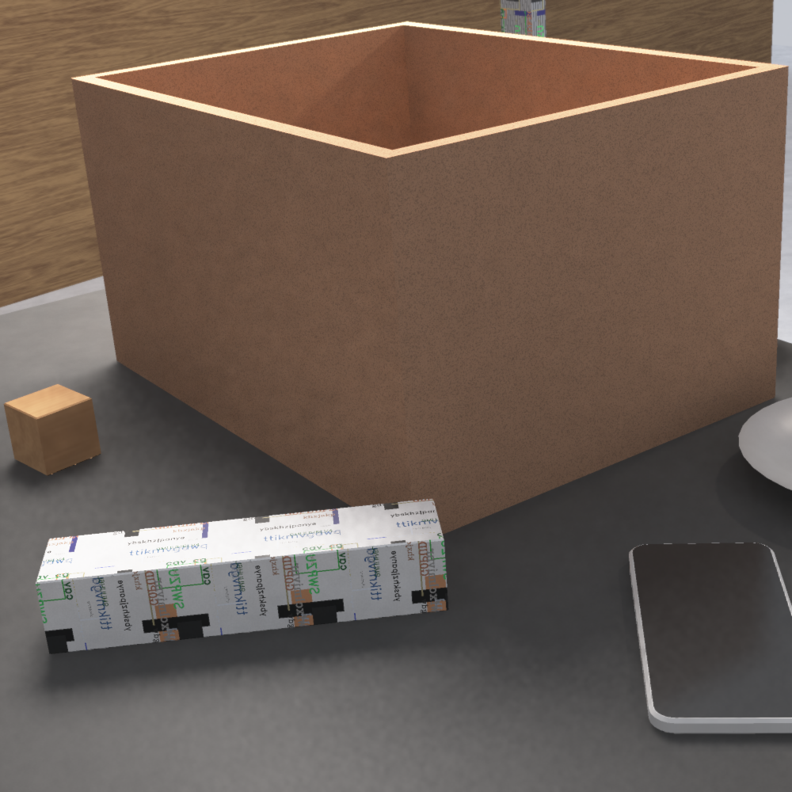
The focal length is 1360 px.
> closer one? the box at (241, 576) / point (666, 344)
box at (241, 576)
> Estimate the true distance between the block at (52, 428) and the box at (241, 576). (in mm) Roughly is fine. Number only.
253
> What is the direct line distance between the phone at (713, 637) and point (141, 146)? (in mm) Roughly is fine. Number only.
508
> Tell me the distance from the viewpoint to point (155, 368). (in mm) Roughly is fine. Number only.
1005
